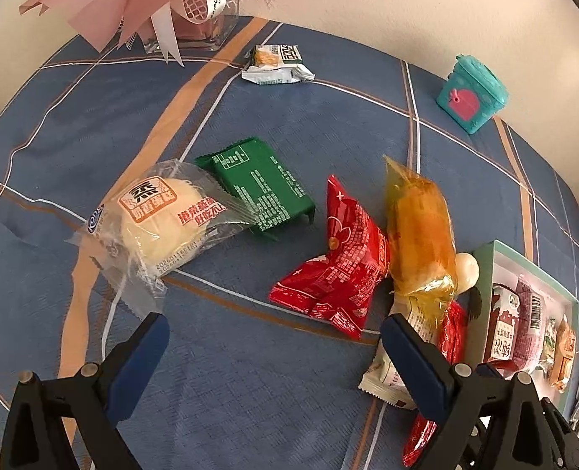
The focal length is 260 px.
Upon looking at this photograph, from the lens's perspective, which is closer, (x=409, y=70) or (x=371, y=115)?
(x=371, y=115)

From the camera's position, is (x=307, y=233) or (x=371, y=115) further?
(x=371, y=115)

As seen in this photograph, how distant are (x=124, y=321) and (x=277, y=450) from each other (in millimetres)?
136

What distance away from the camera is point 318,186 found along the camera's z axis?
7.77 inches

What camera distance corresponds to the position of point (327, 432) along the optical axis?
5.41 inches

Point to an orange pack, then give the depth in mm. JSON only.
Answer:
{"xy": [419, 231], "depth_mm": 148}

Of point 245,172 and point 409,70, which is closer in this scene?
point 245,172

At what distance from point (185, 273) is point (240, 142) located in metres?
0.100

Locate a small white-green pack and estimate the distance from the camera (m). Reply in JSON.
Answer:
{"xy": [277, 66], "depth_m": 0.212}

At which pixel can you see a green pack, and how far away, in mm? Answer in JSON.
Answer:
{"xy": [262, 189], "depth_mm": 163}

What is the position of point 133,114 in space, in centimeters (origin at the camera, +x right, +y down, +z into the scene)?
(-15.1, -12.1, 20.0)

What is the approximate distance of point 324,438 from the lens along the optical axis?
135 mm

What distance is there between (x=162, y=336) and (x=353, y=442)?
152mm

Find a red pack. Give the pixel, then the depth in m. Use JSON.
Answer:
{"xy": [338, 260], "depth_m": 0.132}

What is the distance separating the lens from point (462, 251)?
0.662ft

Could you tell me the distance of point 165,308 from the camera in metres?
0.150

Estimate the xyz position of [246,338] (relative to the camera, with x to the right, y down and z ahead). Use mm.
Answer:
(-27, 66, 153)

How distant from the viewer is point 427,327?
153 mm

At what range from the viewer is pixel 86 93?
0.207 m

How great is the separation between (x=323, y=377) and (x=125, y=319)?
138mm

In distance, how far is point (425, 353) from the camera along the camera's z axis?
77 mm
